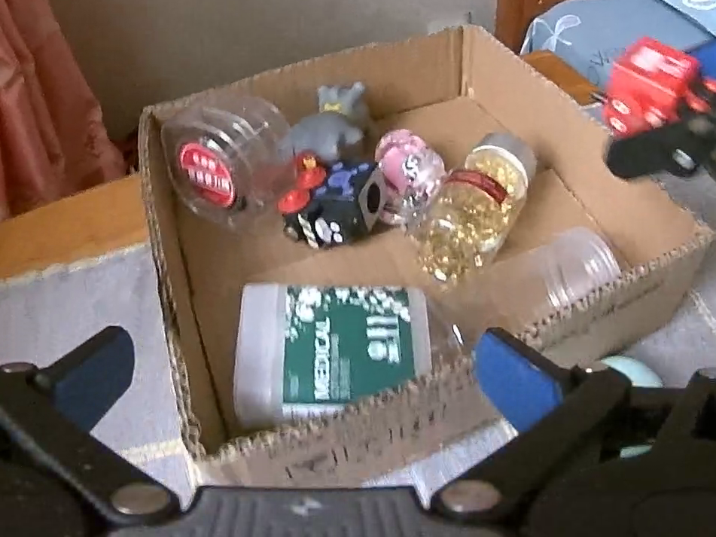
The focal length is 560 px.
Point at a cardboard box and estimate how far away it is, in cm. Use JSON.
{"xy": [455, 87], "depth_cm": 42.9}
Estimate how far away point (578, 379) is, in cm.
9.4
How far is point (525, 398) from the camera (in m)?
0.109
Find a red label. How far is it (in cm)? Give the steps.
Location: (208, 175)
Edges: (189, 142), (228, 206)
Span in pixels = sqrt((228 - 189)^2 + (206 - 142)^2) = 75 px
Physical span: about 4.4 cm
Depth = focal length * physical span / span in pixels = 560 * 4.4 / 75 = 32.9 cm
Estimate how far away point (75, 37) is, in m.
0.840
